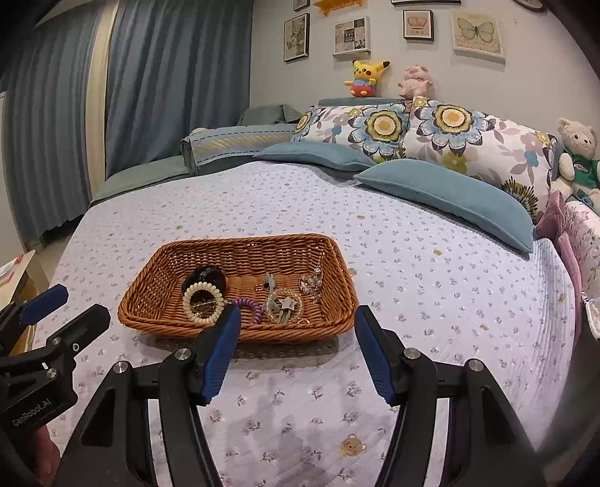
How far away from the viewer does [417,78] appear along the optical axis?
0.801 m

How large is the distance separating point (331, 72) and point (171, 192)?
1.348 metres

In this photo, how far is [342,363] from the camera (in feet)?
0.759

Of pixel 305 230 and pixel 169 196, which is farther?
pixel 169 196

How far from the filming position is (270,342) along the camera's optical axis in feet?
0.845

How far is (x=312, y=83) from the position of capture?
1.435 m

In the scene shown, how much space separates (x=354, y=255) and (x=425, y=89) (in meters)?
1.016

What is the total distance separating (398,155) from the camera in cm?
86.0

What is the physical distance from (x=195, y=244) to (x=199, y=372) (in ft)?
1.061

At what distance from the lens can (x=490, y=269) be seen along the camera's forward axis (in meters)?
0.373

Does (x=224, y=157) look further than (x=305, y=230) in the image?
Yes

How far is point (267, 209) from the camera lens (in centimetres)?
63.7

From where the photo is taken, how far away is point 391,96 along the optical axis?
103.1cm

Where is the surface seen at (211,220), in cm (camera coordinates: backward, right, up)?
(-56.7, -22.8, 7.4)

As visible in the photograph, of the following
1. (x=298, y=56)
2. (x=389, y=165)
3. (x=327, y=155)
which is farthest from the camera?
(x=298, y=56)

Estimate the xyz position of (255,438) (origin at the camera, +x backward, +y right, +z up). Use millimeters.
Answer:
(-155, -40, -173)

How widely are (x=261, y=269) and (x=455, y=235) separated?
1.580ft

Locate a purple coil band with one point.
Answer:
(250, 305)
